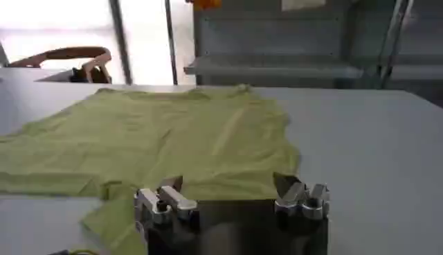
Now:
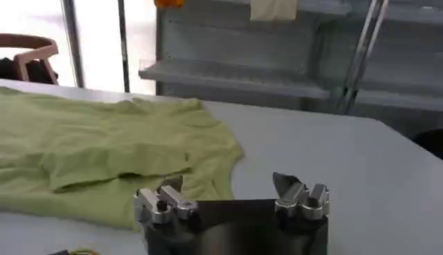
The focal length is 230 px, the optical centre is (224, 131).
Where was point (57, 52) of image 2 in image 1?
[110, 58]
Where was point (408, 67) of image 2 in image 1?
out of view
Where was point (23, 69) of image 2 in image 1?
[89, 75]
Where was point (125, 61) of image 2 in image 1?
[173, 60]
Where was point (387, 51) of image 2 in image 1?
[427, 23]
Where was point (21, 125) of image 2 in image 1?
[129, 111]
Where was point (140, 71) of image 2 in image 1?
[185, 68]
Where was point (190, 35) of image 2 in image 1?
[224, 30]
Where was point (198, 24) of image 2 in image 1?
[232, 19]
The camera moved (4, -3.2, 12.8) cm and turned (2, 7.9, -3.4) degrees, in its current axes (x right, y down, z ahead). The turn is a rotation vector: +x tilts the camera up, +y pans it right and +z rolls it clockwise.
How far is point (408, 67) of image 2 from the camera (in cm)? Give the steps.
Match in image 1: out of view, so can't triangulate
Estimated depth ≈ 132.7 cm
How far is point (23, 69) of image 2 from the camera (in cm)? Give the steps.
Match in image 1: (89, 75)
Lens distortion: small
Without the rotation = (89, 75) rotated by (-2, -7.9, 3.4) degrees = (48, 69)
Parallax in x = 48 - 23 = 25 px
Pixels from centre = 48 - 224 = -176 px
Depth = (focal length × move right - pixels from centre × move ahead) / parallax = (230 × 4 - (-176) × 12.8) / 25 = (920 - (-2252.8)) / 25 = 3172.8 / 25 = 126.9 cm
